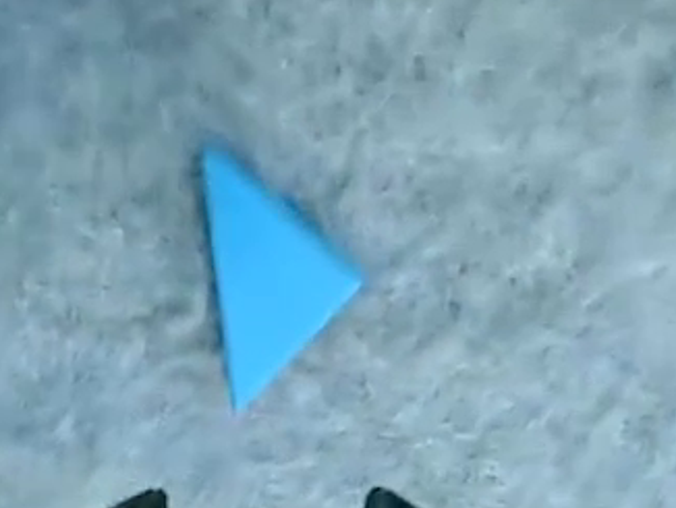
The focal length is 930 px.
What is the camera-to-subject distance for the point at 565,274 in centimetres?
17.3

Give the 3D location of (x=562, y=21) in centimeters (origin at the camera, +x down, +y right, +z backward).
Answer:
(-3.7, 3.6, -16.0)

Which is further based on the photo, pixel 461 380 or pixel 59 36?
pixel 461 380

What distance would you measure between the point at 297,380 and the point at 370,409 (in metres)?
0.015

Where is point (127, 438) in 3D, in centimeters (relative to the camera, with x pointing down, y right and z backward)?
(3.6, -4.1, -17.6)

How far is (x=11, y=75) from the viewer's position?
6.10 inches

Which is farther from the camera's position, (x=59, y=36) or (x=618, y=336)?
(x=618, y=336)

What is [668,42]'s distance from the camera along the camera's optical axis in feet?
0.534

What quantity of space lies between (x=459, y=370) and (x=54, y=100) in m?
0.087

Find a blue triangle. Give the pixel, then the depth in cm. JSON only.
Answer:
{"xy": [264, 274], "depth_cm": 16.0}

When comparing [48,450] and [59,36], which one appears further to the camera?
[48,450]

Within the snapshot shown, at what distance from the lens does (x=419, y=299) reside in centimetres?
17.2

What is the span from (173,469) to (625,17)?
11.3cm

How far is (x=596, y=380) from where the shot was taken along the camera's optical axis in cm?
18.0

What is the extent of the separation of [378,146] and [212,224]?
3.1cm

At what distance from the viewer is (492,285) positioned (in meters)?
0.173

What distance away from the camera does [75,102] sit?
15.7 centimetres

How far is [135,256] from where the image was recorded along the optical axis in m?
0.166
